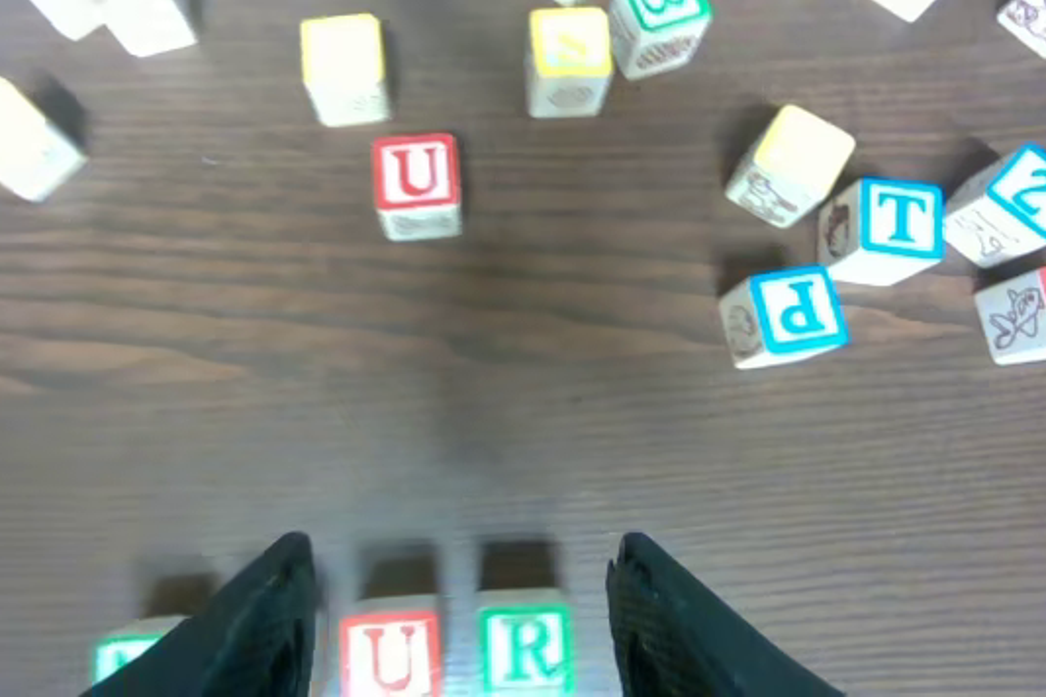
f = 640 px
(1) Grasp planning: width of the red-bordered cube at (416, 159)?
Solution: Around 1.2 inches across.
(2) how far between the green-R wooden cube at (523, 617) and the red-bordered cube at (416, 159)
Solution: It comes to 6.5 inches.
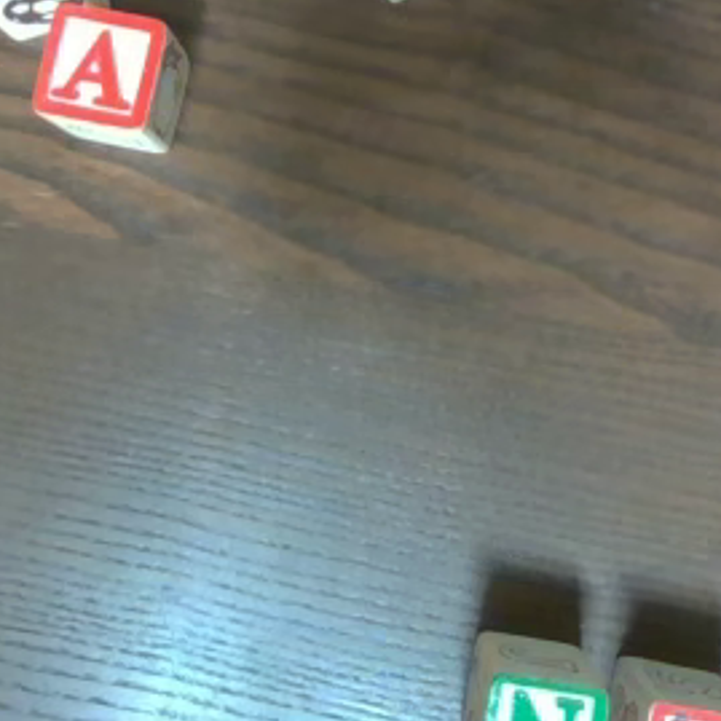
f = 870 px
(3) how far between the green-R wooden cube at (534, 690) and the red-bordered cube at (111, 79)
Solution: It comes to 7.3 inches.
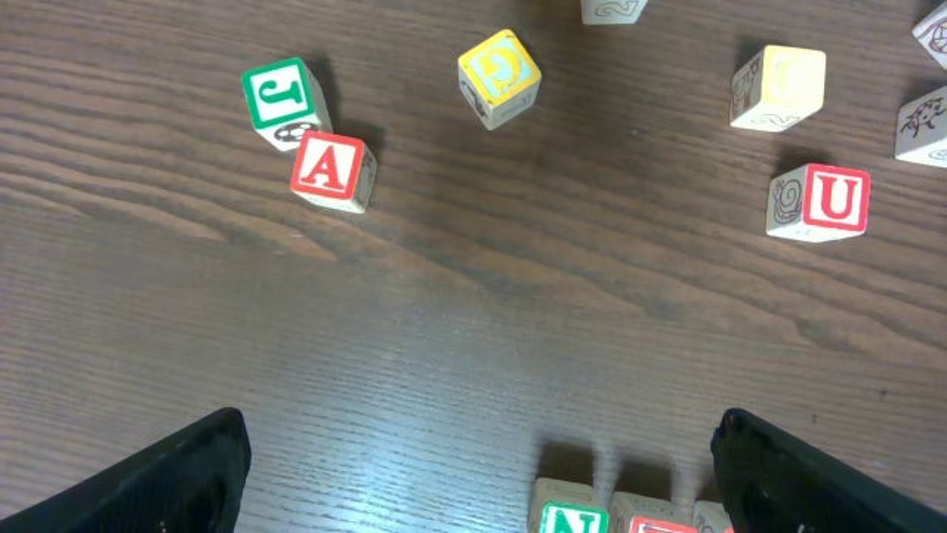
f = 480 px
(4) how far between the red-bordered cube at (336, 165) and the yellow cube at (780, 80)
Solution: It comes to 8.4 inches.
